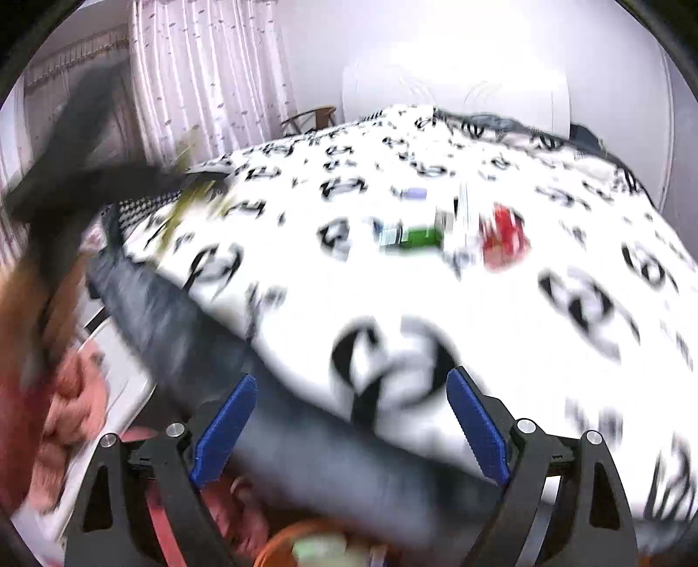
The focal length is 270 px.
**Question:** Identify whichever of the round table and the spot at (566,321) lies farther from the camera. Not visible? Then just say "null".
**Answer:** null

**Question:** how far away is the red wrapper from the camera in this shot
I need it in metres. Not visible? Then just say "null".
**Answer:** Approximately 0.225 meters.

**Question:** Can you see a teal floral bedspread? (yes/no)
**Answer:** no

